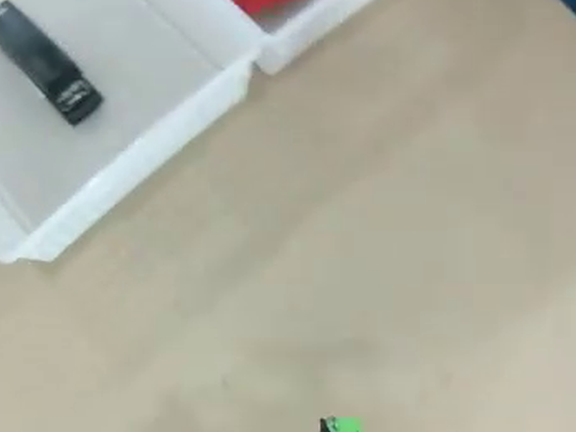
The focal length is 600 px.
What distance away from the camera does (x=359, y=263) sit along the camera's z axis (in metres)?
0.415

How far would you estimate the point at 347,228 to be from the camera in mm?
420

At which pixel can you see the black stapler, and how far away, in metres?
(43, 60), 0.402 metres

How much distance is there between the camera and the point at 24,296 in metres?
0.402

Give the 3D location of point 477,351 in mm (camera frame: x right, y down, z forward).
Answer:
(135, 91, 403)

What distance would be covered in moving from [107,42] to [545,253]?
0.369 metres

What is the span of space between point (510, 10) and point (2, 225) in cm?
43.2

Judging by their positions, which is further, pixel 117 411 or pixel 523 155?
pixel 523 155

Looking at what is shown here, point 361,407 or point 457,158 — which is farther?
point 457,158

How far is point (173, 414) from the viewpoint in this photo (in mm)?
386

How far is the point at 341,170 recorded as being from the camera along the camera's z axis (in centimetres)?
43.1

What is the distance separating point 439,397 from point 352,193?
154mm

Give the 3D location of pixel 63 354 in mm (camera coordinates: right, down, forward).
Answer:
(-157, 96, 393)

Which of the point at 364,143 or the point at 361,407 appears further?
the point at 364,143

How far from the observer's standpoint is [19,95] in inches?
17.15

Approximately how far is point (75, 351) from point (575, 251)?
0.375m

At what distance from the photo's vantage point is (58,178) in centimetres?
42.1

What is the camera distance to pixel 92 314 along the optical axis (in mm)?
401
